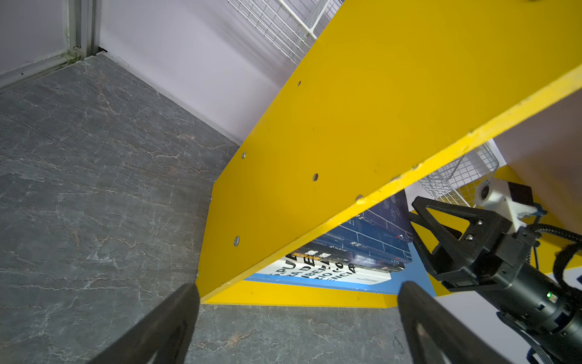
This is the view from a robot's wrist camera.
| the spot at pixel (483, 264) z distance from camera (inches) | 8.1 |
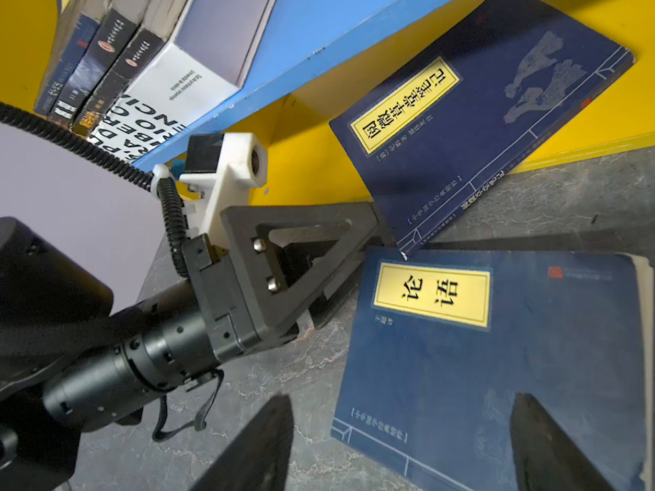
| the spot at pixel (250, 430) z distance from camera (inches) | 3.3 |
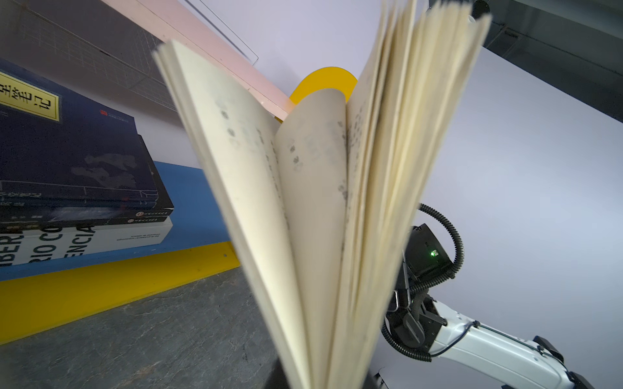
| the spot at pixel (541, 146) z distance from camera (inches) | 24.4 |
